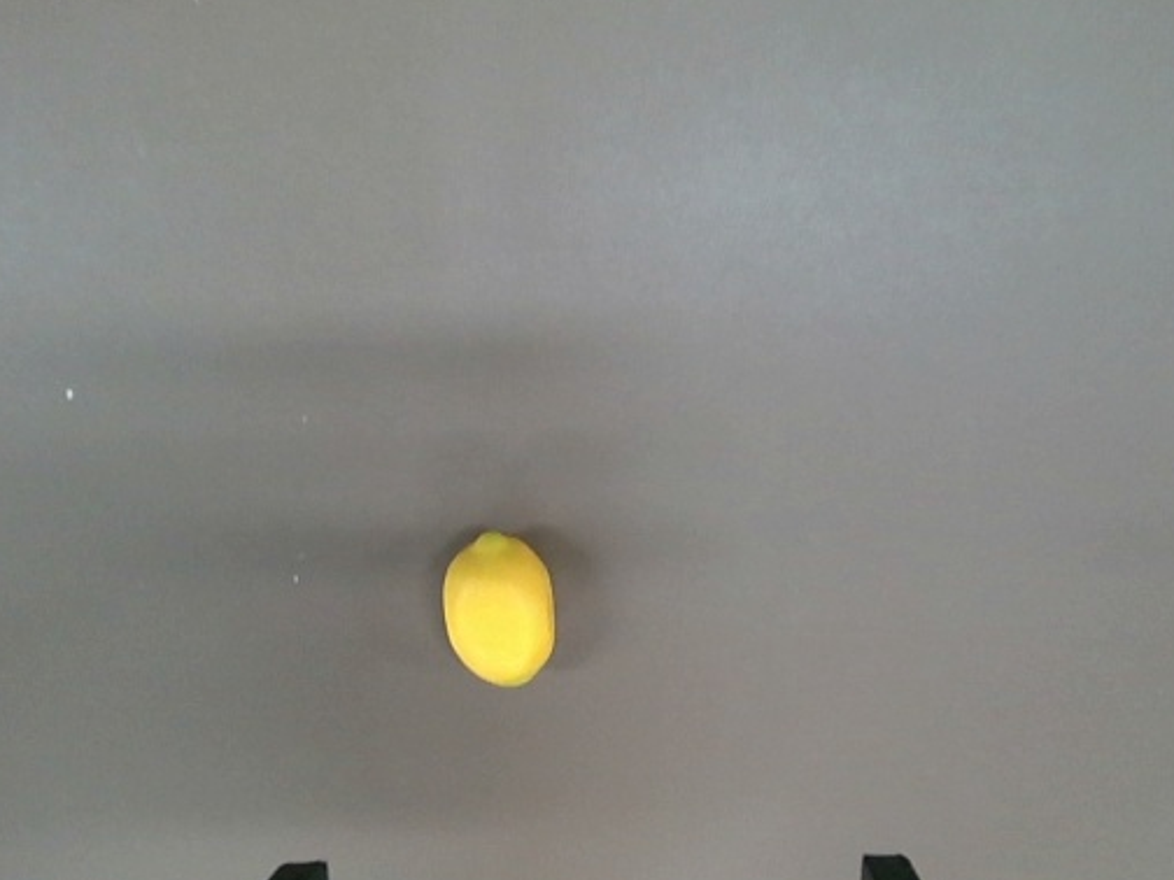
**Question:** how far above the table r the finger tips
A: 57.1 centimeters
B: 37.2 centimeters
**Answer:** B

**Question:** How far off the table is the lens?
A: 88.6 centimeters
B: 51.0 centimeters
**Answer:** B

